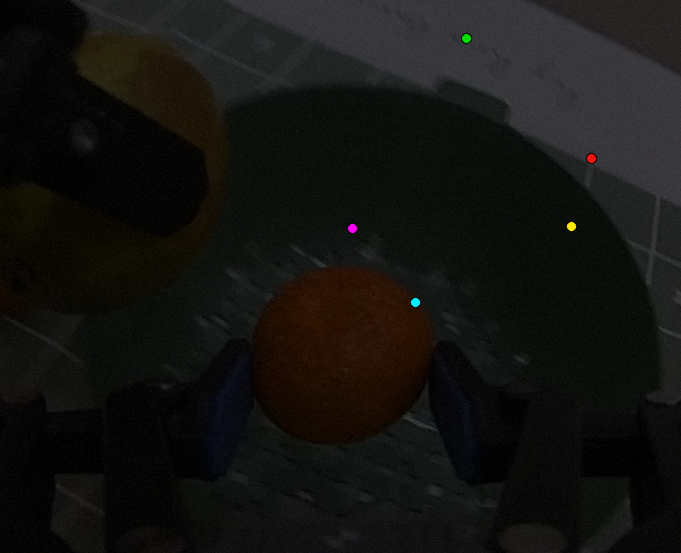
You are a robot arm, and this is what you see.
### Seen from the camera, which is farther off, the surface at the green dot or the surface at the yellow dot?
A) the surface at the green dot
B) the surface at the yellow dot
A) the surface at the green dot

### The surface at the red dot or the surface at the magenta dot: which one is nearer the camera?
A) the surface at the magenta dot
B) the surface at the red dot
A) the surface at the magenta dot

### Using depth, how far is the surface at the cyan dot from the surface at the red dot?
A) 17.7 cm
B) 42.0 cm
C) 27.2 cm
C) 27.2 cm

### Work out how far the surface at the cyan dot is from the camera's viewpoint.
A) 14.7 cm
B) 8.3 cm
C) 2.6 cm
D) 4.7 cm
A) 14.7 cm

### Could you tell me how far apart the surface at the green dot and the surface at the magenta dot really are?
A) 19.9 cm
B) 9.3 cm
A) 19.9 cm

